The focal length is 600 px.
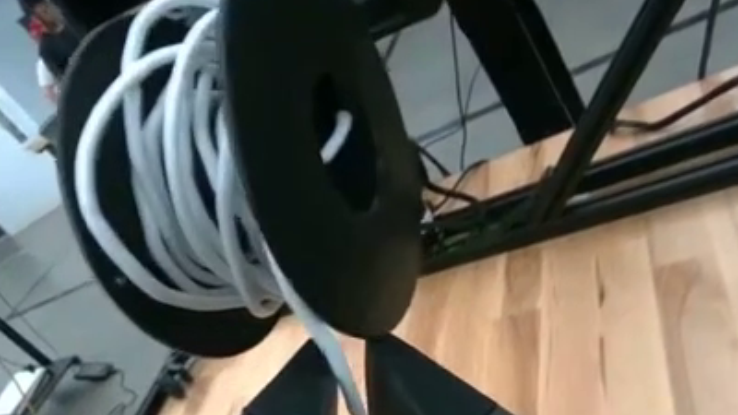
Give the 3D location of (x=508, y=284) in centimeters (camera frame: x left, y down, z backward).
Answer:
(-12.9, 7.4, -57.5)

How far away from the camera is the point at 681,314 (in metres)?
0.452

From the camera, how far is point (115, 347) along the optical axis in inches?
117.70

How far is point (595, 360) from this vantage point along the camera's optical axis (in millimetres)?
456

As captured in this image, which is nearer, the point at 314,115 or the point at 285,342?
the point at 314,115

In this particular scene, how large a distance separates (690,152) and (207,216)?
568mm

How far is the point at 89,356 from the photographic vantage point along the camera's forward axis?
305.7cm

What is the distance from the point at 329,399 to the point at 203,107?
5.5cm

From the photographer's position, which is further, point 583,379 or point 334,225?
point 583,379

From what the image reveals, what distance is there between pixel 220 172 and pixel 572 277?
0.489m

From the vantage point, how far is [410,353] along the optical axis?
0.306 feet

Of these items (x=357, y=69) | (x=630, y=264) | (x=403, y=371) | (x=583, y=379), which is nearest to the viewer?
(x=403, y=371)

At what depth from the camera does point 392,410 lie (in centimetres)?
8.4

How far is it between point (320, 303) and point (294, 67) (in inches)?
1.64

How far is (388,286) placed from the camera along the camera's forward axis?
0.373 ft

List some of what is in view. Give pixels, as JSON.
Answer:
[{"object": "cord spool", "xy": [240, 154]}]

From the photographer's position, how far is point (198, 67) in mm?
104

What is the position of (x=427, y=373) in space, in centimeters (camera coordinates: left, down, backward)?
(-0.8, 2.4, -8.5)
